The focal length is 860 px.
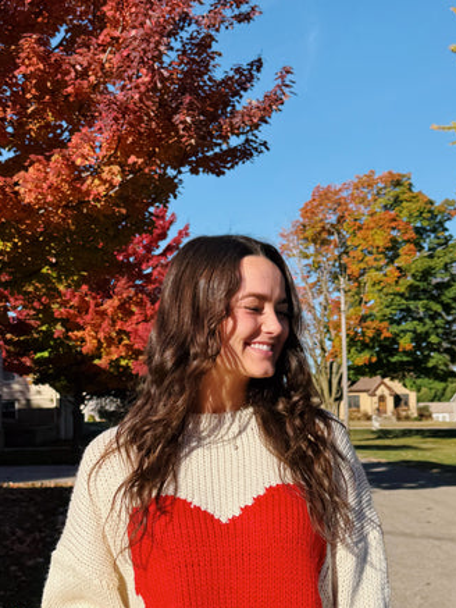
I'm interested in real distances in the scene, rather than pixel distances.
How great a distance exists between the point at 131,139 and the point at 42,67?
112 cm

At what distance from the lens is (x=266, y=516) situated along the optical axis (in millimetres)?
1707

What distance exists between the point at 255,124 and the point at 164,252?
38.5 feet

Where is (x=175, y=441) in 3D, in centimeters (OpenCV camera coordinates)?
(-11, 30, 182)

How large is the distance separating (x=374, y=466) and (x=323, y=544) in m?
22.5

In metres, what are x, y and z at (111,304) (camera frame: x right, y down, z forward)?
(-2.51, 0.01, 18.61)

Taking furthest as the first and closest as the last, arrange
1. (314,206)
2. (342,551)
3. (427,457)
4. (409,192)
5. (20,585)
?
(409,192)
(314,206)
(427,457)
(20,585)
(342,551)

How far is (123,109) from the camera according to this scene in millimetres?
8700

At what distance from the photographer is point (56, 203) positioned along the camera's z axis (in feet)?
28.9

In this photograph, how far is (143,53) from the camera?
28.1 ft

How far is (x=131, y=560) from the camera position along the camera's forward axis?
175cm

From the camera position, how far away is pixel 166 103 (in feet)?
30.6

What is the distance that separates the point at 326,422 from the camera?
188 centimetres

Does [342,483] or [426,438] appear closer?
[342,483]

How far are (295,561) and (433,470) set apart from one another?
70.2 ft

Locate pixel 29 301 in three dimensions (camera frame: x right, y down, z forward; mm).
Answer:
(-3263, -43, 14125)

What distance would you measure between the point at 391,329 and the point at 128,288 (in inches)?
1114

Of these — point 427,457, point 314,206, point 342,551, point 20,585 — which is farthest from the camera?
point 314,206

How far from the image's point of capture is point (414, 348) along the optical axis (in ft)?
147

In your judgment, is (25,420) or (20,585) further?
(25,420)

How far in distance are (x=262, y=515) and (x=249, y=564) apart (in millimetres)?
107

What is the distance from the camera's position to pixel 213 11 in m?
9.69
